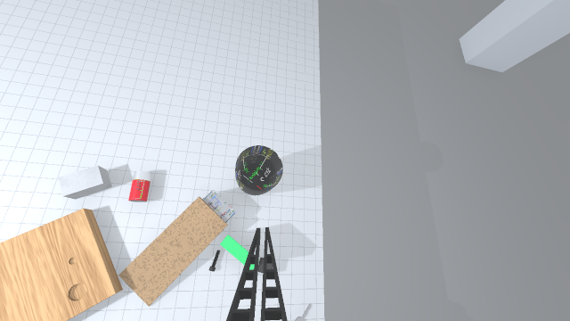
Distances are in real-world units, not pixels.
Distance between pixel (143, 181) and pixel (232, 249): 24 centimetres
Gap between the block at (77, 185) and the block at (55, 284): 3 centimetres
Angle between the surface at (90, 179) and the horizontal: 0 deg
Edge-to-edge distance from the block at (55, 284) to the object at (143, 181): 7 centimetres
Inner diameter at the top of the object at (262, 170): 9 centimetres
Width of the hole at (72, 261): 1 centimetre
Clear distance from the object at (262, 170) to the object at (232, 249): 9 centimetres
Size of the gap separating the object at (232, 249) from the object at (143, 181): 18 centimetres
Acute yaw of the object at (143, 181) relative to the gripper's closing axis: 89 deg
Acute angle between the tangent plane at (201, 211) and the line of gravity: 77 deg
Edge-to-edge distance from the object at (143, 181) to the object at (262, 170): 19 centimetres
